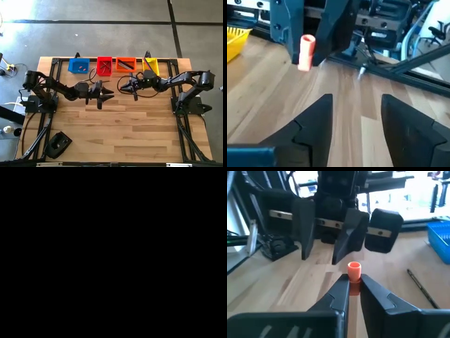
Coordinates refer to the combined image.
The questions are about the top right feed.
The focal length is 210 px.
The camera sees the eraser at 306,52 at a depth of 15.7 centimetres.
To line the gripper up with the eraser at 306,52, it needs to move 3.7 centimetres to the left.
